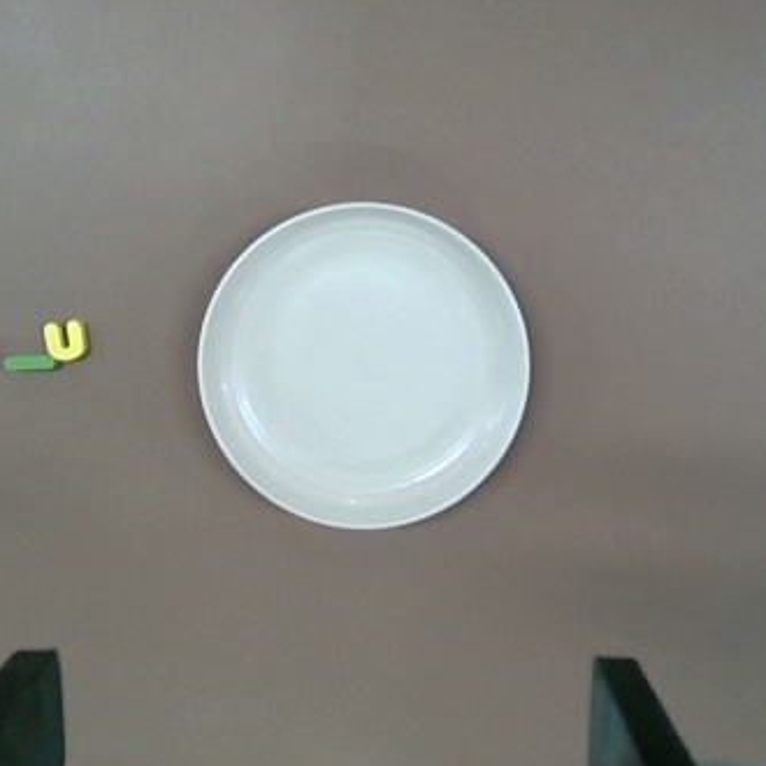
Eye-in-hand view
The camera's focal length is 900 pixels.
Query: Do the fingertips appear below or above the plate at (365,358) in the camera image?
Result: below
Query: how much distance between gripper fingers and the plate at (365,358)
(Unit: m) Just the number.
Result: 0.401
